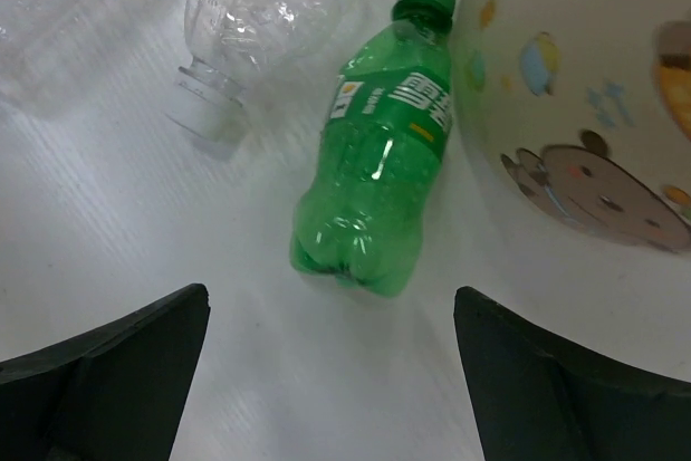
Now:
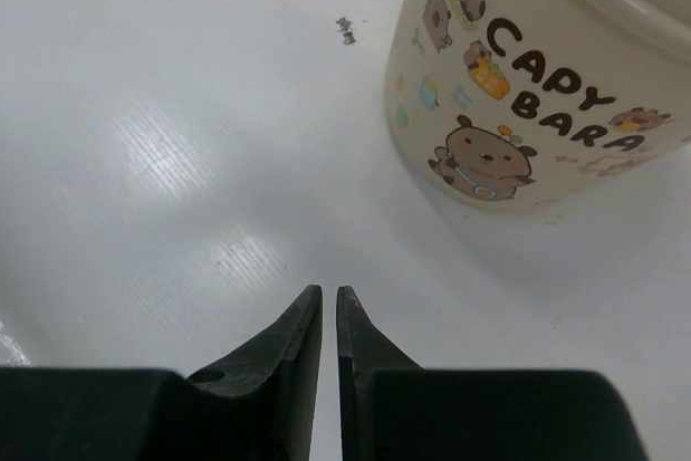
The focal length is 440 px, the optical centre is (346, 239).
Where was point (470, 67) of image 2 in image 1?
moved
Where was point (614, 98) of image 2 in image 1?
out of view
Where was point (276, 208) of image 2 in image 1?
hidden
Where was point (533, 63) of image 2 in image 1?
moved
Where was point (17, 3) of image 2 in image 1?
out of view
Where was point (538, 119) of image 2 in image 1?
out of view
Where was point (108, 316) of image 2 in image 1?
[83, 270]
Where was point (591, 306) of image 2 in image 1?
out of view
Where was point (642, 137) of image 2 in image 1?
out of view
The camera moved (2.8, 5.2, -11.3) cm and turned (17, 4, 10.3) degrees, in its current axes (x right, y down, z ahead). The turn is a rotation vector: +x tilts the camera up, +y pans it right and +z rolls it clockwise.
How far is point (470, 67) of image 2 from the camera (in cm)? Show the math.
In image 1: it moved, so can't triangulate
Depth ≈ 23.5 cm
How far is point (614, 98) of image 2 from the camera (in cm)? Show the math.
In image 1: out of view, so can't triangulate
Depth ≈ 19.6 cm
